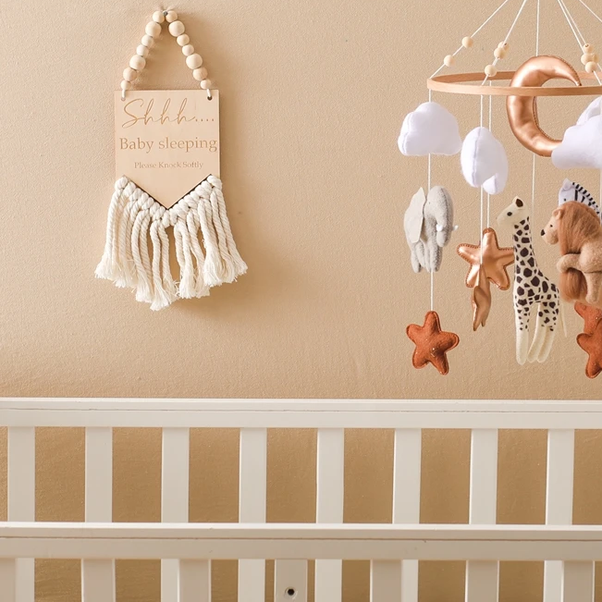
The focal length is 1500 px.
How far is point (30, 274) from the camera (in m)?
1.857
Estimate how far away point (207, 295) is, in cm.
185.5
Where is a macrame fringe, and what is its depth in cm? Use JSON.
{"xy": [152, 243], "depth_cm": 185.7}
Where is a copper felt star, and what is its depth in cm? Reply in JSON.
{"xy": [487, 261], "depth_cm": 152.2}
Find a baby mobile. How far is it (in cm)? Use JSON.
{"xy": [575, 202], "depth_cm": 147.1}
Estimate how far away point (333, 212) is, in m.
1.858
